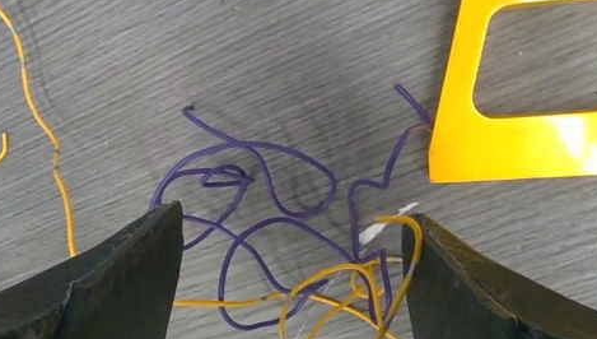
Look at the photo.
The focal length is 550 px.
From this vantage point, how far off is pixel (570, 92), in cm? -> 18.0 cm.
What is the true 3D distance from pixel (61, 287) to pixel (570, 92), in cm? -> 16.3 cm.
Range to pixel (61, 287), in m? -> 0.090 m.
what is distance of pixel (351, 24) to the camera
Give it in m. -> 0.192 m.
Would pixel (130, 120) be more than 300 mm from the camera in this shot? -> No.
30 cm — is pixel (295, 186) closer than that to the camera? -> Yes.
